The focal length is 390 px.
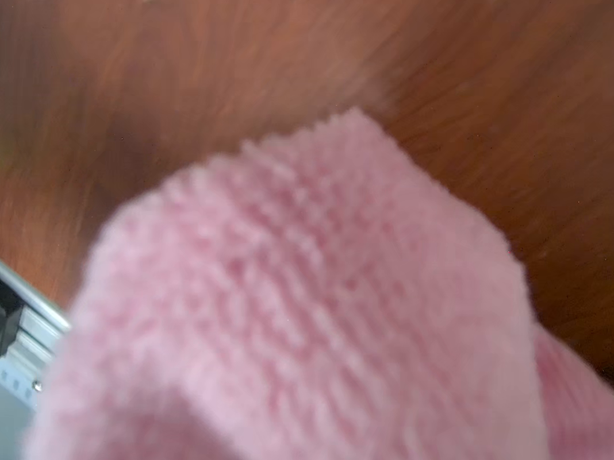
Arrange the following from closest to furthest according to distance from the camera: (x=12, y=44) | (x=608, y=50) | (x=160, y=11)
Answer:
(x=608, y=50) → (x=160, y=11) → (x=12, y=44)

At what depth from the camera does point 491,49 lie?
0.09 metres

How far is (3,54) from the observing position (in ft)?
0.54

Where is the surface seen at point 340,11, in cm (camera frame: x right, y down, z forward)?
(0.9, -5.6, 10.2)

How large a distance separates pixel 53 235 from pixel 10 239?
0.118 ft

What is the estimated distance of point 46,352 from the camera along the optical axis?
0.945 ft

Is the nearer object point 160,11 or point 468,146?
point 468,146

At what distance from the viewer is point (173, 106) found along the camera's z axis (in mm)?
143

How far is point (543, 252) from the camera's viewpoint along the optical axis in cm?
11.1

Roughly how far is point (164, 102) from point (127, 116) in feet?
0.06

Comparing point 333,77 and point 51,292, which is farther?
point 51,292

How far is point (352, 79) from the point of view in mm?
110

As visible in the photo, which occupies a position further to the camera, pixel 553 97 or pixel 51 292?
pixel 51 292

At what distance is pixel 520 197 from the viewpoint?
106 millimetres

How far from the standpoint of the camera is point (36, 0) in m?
0.14

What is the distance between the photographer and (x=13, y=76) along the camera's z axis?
0.555 feet

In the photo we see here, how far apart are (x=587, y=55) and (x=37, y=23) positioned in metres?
0.18

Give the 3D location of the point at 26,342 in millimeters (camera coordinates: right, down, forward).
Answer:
(-178, 67, 293)

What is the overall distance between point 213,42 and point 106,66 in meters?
0.05

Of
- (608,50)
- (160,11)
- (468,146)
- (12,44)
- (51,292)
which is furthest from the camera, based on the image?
(51,292)

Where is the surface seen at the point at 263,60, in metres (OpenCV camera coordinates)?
(-0.013, -0.049, 0.119)

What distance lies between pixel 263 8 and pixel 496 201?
87mm
